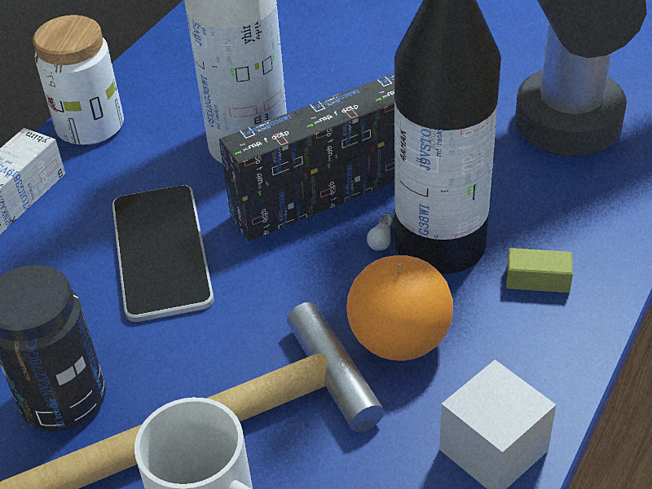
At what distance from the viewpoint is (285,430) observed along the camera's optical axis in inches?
30.50

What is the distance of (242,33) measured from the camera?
88.1 centimetres

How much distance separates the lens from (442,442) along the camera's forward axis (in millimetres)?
748

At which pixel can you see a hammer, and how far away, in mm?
(240, 398), 766 mm

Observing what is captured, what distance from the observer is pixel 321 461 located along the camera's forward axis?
29.71 inches

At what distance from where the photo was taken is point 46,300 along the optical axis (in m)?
0.72

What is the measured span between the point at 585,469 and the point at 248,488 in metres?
1.00

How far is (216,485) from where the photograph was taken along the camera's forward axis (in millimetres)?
637

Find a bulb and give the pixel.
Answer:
[381, 233]

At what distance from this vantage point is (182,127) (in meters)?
1.03

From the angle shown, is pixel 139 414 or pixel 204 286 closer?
pixel 139 414

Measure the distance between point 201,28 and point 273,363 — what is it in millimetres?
283

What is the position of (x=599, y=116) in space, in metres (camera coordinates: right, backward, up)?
(0.242, -0.954, 0.113)

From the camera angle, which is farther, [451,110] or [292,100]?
[292,100]

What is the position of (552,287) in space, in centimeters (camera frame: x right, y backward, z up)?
(17.9, -85.2, -3.4)

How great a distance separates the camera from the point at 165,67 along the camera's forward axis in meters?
1.10

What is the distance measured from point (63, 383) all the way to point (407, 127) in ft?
1.00

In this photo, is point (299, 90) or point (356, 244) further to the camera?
point (299, 90)

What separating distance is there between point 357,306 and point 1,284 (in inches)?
9.80
